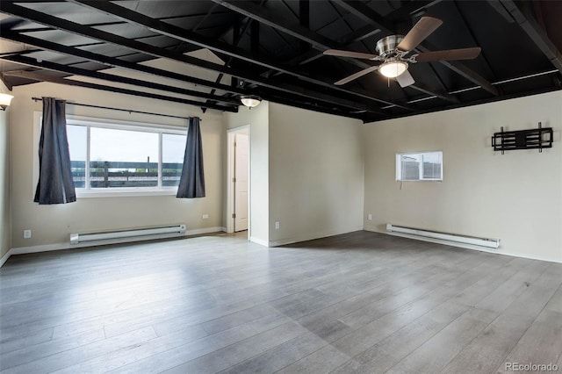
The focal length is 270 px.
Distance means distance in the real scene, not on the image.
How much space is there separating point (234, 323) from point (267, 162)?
307cm

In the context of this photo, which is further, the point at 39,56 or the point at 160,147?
the point at 160,147

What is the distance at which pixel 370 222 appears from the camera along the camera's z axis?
6.48m

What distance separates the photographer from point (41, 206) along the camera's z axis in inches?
174

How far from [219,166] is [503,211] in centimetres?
550

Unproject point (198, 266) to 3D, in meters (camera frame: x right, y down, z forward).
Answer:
(-1.18, 1.13, 3.84)

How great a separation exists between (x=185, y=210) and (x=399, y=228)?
4.61m

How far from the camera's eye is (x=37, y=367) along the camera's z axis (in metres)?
1.79

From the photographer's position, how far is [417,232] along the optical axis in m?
5.47

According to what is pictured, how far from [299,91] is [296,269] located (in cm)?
269

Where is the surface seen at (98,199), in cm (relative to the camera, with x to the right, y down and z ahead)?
(-330, 23, 487)

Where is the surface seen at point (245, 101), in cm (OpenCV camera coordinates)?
(-60, -144, 452)

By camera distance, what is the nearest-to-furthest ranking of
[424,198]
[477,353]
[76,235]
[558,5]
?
[477,353]
[558,5]
[76,235]
[424,198]

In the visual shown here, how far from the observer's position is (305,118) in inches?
213

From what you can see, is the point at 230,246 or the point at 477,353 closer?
the point at 477,353

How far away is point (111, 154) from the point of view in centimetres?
505

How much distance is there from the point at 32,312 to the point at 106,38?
2.71 m

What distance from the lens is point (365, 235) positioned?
19.4ft

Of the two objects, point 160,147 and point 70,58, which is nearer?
point 70,58

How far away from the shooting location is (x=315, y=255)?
14.5 ft

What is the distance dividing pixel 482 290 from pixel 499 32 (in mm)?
3309

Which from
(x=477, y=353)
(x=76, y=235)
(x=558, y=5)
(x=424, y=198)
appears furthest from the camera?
(x=424, y=198)

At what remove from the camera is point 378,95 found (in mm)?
4555
